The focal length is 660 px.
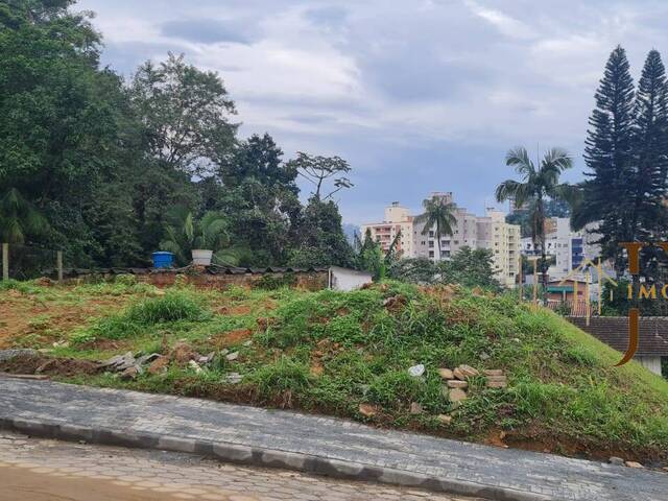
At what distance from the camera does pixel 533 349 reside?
26.0 ft

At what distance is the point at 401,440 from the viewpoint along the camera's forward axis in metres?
6.25

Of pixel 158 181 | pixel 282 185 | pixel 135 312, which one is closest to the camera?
pixel 135 312

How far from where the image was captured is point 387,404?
273 inches

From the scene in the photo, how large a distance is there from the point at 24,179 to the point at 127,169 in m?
7.15

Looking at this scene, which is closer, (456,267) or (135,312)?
(135,312)

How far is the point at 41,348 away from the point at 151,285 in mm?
5802

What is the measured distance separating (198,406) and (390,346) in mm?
2385

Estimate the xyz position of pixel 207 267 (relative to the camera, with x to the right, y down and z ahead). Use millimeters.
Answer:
(-3399, 462, 17609)

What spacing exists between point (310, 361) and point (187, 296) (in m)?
4.24

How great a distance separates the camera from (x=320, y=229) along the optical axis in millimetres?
29156

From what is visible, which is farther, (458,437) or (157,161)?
(157,161)

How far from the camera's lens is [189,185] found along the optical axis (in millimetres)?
27906

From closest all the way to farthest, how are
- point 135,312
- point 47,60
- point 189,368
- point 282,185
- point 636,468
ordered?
1. point 636,468
2. point 189,368
3. point 135,312
4. point 47,60
5. point 282,185

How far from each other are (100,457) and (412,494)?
2508 mm

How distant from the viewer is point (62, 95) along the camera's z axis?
1853cm

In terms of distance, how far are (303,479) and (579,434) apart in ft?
9.86

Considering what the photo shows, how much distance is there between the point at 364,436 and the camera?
20.5 ft

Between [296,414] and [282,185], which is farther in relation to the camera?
[282,185]

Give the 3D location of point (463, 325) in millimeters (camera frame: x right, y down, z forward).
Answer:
(1632, 937, 8250)

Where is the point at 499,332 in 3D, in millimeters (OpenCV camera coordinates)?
(2056, 1018, 8164)

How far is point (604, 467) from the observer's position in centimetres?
618

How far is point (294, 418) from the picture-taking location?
6703mm
